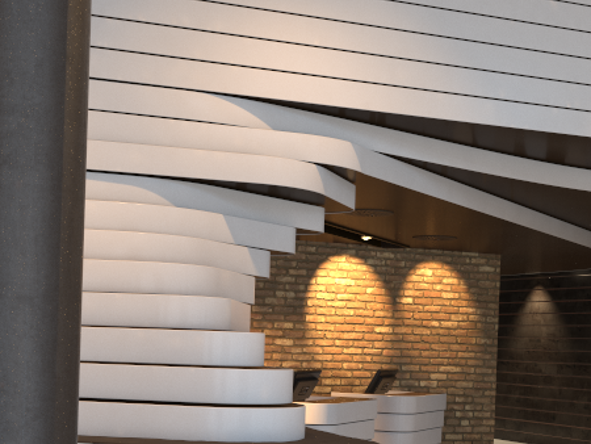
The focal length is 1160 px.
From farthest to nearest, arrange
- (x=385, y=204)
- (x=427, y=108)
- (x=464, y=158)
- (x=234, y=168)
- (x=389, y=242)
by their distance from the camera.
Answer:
(x=389, y=242) → (x=385, y=204) → (x=464, y=158) → (x=427, y=108) → (x=234, y=168)

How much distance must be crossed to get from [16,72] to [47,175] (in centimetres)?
27

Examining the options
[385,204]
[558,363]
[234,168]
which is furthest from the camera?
[558,363]

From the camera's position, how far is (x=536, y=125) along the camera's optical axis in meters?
8.08

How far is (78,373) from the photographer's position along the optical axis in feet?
10.1

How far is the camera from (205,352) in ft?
18.5

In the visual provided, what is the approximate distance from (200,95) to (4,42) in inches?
160

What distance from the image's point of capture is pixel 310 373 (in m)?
10.1

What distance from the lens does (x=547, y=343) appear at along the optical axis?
17295mm

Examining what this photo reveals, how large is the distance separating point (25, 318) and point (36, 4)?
0.81 metres

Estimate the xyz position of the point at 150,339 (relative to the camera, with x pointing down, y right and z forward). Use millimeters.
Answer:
(579, -716, 5668)

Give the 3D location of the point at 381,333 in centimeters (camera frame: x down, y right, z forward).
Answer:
(126, 97, 1318)

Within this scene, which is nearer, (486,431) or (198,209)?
(198,209)

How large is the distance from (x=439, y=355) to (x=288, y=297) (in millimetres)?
2042

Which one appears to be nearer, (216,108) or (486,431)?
(216,108)

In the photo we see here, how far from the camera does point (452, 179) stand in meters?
9.21

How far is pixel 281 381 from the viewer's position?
5.69 metres

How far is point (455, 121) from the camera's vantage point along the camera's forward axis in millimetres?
7861

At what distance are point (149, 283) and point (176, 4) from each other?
1845 mm

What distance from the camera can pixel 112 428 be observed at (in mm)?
5413

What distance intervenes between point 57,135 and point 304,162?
169 inches

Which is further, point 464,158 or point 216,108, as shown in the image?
point 464,158

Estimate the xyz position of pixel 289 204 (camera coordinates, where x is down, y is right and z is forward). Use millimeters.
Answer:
(-112, -42, 7765)
